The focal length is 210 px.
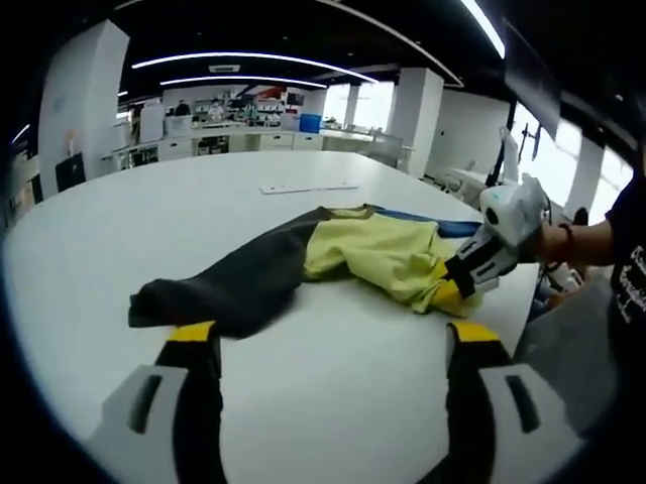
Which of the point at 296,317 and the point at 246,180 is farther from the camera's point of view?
the point at 246,180

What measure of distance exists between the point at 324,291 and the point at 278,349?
10.0 centimetres

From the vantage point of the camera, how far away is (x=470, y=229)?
0.493m

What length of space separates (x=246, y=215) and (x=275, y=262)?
0.172 meters

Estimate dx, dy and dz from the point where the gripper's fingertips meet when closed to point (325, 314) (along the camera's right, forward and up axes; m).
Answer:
(-0.004, 0.110, -0.038)

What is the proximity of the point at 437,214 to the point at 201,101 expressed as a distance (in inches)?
284.40

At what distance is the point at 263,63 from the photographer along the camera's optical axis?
174.76 inches

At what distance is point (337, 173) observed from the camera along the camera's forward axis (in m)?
0.772

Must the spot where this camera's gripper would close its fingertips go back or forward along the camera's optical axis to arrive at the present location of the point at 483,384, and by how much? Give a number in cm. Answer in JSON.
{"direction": "back", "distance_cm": 7.6}

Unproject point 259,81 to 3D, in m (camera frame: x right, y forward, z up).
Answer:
(-2.313, 5.278, 5.051)

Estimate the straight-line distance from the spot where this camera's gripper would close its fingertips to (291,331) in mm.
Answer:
104

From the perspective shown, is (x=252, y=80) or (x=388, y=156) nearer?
(x=388, y=156)

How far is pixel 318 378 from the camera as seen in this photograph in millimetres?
165

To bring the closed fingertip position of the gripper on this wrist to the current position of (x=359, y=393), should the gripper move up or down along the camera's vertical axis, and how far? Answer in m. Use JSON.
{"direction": "down", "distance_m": 0.093}

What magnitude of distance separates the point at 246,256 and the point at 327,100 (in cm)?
771.5

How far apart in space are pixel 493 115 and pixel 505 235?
531.5 centimetres

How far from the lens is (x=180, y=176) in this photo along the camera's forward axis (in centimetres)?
57.0

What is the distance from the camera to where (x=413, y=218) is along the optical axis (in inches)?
19.53

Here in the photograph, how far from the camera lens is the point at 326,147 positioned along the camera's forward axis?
3.161 meters

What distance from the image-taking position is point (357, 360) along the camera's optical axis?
0.187 meters

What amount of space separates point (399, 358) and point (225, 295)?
205mm

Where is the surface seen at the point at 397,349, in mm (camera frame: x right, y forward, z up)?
(71, 201, -122)

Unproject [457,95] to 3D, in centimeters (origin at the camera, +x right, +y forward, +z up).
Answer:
(311.4, 368.8, 348.5)

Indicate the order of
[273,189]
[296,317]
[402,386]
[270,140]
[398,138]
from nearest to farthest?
[402,386] → [296,317] → [273,189] → [270,140] → [398,138]

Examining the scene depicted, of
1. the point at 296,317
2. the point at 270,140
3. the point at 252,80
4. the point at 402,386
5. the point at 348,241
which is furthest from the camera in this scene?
the point at 252,80

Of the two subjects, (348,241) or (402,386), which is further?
(348,241)

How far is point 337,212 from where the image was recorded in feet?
1.499
